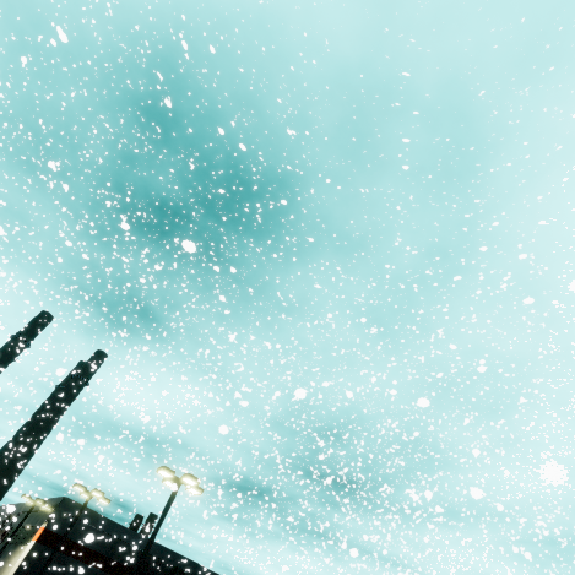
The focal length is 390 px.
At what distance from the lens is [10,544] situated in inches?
1387

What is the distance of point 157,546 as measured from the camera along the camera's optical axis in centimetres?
3664

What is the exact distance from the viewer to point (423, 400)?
570 cm

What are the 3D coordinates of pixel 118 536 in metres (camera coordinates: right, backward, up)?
(-14.83, -34.90, -22.32)

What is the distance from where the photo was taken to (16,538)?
35674 mm

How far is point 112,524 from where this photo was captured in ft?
115

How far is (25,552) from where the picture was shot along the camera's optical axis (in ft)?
101

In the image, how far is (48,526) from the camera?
32087mm

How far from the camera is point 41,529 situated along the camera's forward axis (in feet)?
105

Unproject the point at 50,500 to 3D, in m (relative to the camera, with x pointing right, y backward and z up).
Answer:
(-20.62, -35.24, -19.02)

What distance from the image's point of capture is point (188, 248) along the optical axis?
3.47m

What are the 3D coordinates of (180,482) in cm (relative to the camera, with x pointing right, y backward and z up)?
(-499, -1870, -943)
